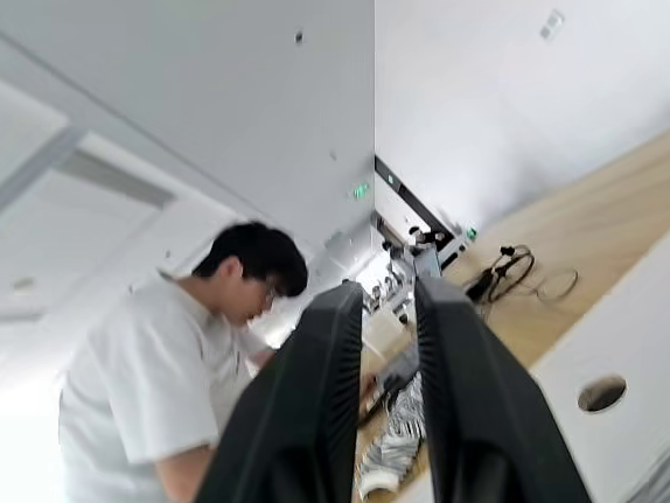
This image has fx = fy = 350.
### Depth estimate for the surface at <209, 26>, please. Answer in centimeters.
~141.2 centimeters

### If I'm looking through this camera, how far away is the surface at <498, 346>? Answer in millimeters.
~63 millimeters

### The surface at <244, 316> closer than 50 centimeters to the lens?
no

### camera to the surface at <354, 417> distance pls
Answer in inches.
~2.9 inches

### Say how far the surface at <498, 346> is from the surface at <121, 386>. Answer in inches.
~30.6 inches

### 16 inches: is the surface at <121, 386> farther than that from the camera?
yes

